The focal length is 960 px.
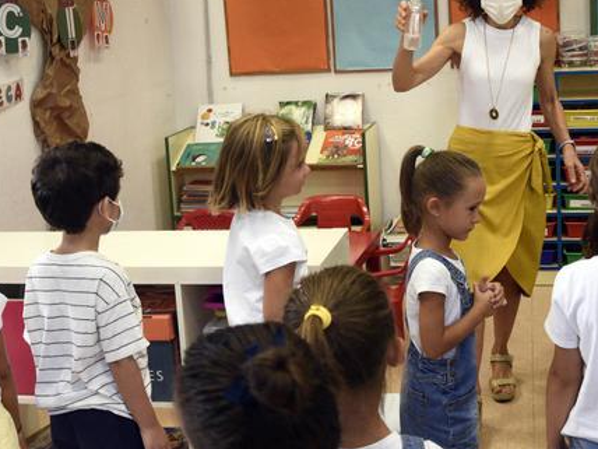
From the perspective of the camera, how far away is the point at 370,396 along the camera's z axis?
4.78 feet

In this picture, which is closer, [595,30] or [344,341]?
[344,341]

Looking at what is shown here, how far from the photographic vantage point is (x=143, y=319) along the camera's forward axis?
9.28ft

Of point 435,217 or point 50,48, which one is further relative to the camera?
point 50,48

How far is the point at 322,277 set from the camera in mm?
1515

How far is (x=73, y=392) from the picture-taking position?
225 centimetres

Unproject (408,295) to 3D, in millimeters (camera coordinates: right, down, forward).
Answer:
(269, 172, 2325)

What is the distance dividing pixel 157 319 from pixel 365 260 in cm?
173

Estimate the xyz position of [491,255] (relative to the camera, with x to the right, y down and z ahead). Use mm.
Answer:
(718, 116, 3528)

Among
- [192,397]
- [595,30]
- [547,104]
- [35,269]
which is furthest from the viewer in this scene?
[595,30]

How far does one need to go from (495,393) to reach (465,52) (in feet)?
4.41

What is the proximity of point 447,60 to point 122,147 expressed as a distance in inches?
81.1

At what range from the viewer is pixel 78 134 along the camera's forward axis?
15.0 feet

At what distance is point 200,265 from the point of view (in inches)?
109

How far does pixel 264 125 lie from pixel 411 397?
31.5 inches

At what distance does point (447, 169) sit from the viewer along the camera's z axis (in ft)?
7.53

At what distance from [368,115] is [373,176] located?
37cm

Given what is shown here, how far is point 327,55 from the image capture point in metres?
5.57

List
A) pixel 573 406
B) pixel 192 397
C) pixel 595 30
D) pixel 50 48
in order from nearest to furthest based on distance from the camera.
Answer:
1. pixel 192 397
2. pixel 573 406
3. pixel 50 48
4. pixel 595 30

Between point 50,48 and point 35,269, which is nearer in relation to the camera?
point 35,269

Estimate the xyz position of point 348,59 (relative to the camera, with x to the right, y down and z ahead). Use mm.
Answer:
(293, -963, 5555)

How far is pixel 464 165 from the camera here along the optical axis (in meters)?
2.32

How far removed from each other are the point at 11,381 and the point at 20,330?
578mm
